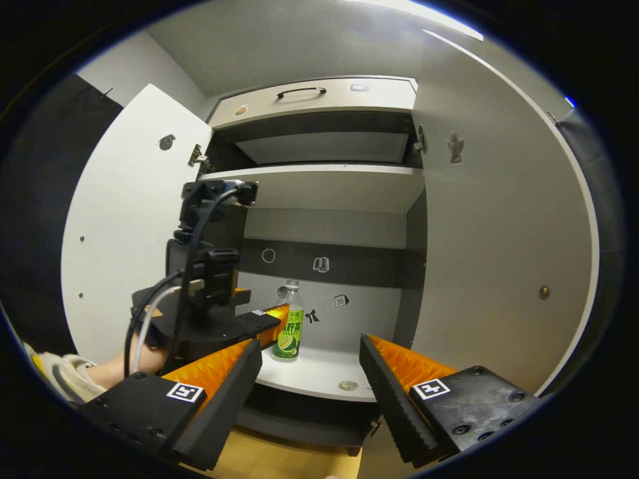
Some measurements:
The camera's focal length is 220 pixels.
If you measured from the camera, would the handle at (303, 90) or the surface at (348, 293) be closer? Answer in JSON.
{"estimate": "handle at (303, 90)"}
If you measured from the camera, would the surface at (328, 240) or the surface at (448, 197) be closer? Answer in JSON.
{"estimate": "surface at (448, 197)"}
If you measured from the camera, would the surface at (394, 262) or the surface at (212, 144) be closer? Answer in JSON.
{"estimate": "surface at (212, 144)"}
How far away does the surface at (308, 370) sit from the point where this was shot (m)? Answer in JSON.
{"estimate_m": 0.380}
How much distance lies between the handle at (303, 90) and the surface at (261, 96), point to point (m)? Answer in JSON.
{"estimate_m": 0.111}
Could you check if the surface at (261, 96) is closer to the camera than 0.22 m? Answer in JSON.
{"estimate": false}
What's the spatial distance between the surface at (308, 370) and the surface at (448, 197) (m)? Answer in JSON.
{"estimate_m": 0.445}
